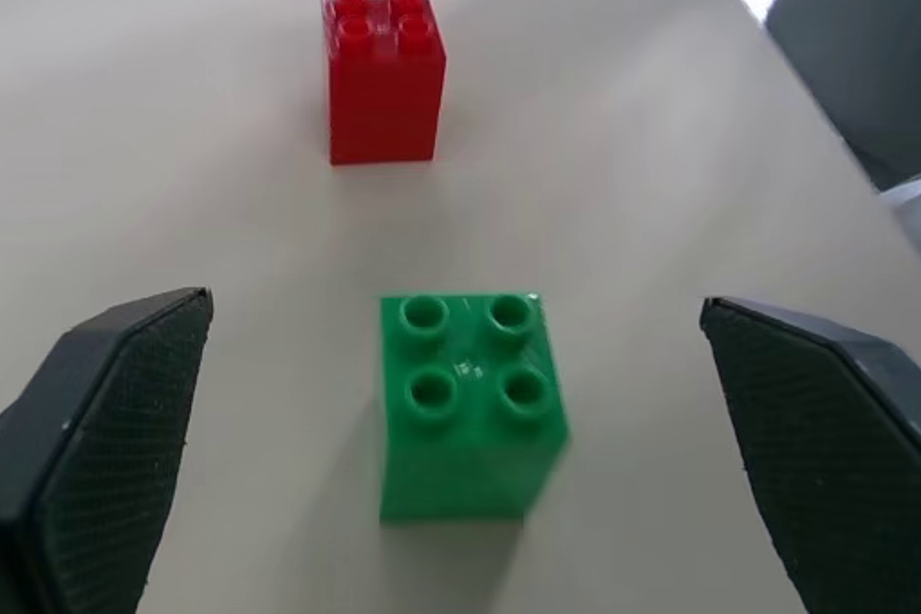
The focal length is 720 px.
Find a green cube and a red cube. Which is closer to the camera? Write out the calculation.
Green cube: at (470, 403), depth: about 12.2 cm
Red cube: at (383, 73), depth: about 19.2 cm
Compare the depths: 12.2 < 19.2
Answer: green cube
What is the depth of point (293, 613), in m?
0.13
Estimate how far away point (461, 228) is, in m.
0.20
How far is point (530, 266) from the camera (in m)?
0.19
